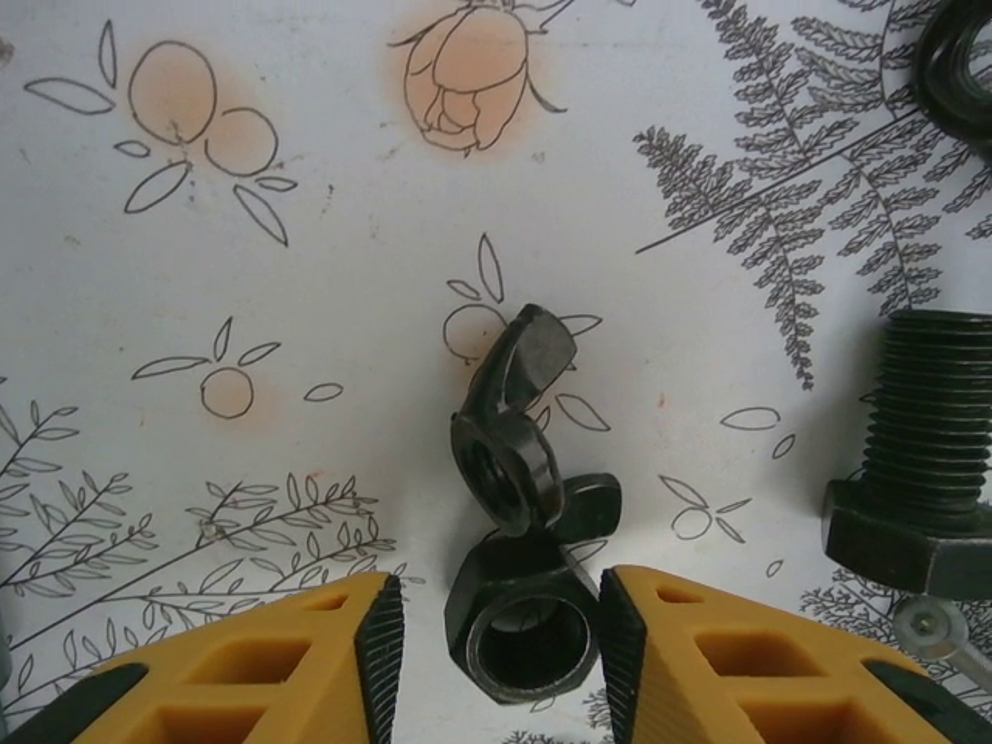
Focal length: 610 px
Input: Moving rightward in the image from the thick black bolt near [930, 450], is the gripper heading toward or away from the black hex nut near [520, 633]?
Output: away from
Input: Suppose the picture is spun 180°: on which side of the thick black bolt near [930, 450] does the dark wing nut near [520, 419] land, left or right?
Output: right
